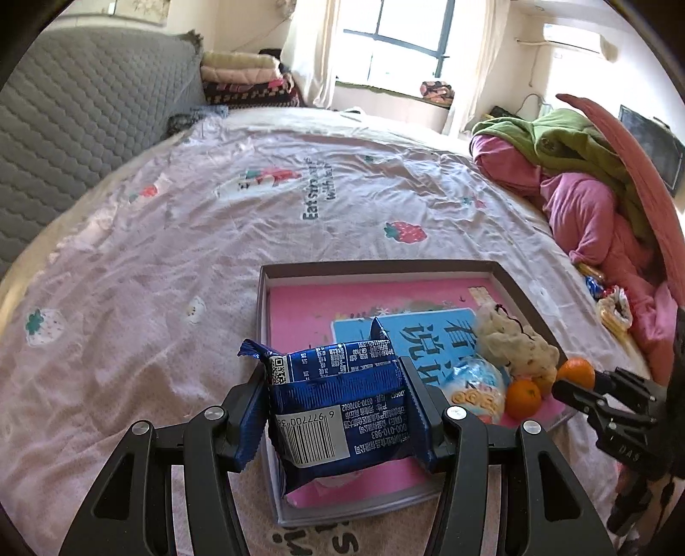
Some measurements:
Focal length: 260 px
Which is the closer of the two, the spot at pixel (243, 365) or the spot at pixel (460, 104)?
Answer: The spot at pixel (243, 365).
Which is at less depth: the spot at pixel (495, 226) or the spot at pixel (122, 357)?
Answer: The spot at pixel (122, 357).
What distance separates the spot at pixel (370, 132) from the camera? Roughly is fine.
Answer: 0.94 meters.
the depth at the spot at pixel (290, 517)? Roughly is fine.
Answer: 0.12 meters.
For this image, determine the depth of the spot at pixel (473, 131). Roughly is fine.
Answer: 0.88 meters.
